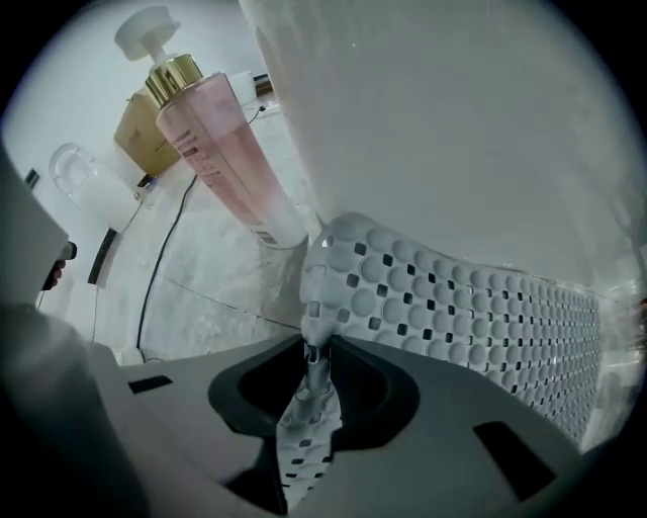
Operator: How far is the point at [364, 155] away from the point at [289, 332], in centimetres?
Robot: 18.2 centimetres.
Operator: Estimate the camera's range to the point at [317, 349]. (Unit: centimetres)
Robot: 10.1 centimetres.
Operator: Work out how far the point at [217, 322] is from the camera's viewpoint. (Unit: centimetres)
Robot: 18.0 centimetres.
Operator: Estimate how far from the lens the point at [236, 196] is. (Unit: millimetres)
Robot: 123 millimetres.
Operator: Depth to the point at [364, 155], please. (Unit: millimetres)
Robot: 98 millimetres.
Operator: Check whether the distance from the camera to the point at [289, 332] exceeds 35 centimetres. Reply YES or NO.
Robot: NO.
